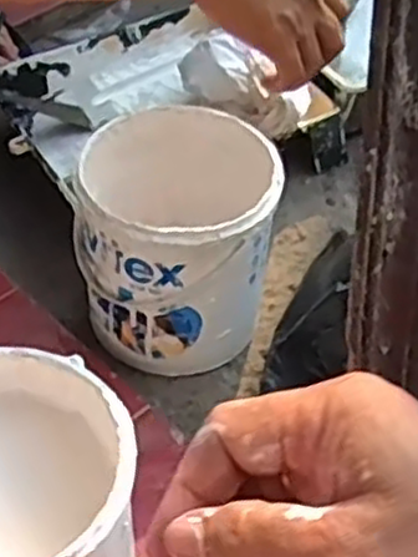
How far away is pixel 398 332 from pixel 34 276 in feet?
2.07

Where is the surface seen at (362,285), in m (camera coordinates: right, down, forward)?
(0.059, 0.003, 0.332)

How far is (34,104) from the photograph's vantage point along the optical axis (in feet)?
3.50

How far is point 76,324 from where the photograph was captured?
2.861 feet

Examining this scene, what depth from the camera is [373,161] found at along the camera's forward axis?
0.32m

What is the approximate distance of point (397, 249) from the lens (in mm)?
335

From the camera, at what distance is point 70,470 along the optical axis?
0.58m

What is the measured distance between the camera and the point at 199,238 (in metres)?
0.70

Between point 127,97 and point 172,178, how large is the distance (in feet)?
0.87

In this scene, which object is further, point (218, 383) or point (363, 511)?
point (218, 383)

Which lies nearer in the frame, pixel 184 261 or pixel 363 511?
pixel 363 511

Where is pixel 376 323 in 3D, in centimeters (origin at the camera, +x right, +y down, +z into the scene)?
(6.6, 1.8, 34.3)

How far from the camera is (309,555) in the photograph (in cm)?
22.0

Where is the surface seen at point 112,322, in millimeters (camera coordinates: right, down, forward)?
(-92, 41, 806)

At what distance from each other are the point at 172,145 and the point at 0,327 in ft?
0.79

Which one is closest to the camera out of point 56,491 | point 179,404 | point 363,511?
point 363,511

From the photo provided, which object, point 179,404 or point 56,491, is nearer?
point 56,491

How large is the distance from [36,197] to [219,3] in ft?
1.40

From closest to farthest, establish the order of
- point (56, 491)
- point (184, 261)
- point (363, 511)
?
point (363, 511), point (56, 491), point (184, 261)

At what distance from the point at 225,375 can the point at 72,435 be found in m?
0.27

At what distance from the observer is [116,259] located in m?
0.74

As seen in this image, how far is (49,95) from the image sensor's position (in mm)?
1080

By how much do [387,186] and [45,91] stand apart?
2.713 feet
